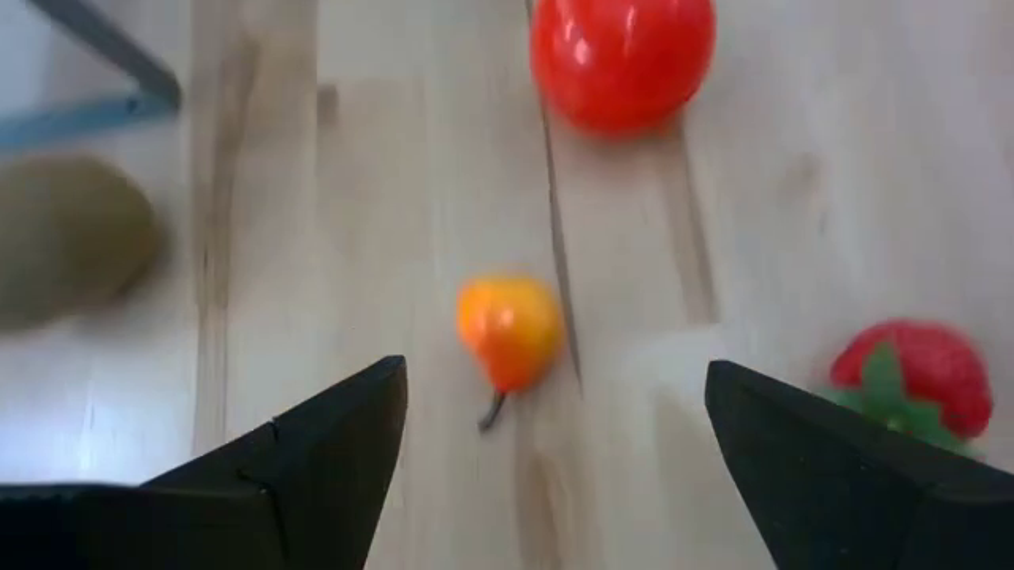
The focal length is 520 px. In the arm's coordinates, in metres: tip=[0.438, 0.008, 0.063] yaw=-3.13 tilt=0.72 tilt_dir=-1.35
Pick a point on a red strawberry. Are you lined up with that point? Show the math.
Red strawberry: at (941, 363)
Spot straight below the gripper: (574, 406)
Gap right in the picture ≈ 0.085 m
Gap up in the picture ≈ 0.003 m
Picture right, in the arm's axes = (cos(yaw), sin(yaw)) = (cos(-3.13), sin(-3.13)) = (-1.000, -0.012)
Picture up, in the arm's axes = (-sin(yaw), cos(yaw)) = (0.012, -1.000)
Move = gap right × picture right + gap up × picture up = 0.085 × (-1.000, -0.012) + 0.003 × (0.012, -1.000) = (-0.085, -0.004) m
Goal = tip + move = (0.438, 0.008) + (-0.085, -0.004) = (0.353, 0.004) m
Distance to move = √((-0.085)² + (-0.004)²) = 0.085 m
Lined up (within 0.02 m)? 0.085 ≥ 0.02, so no
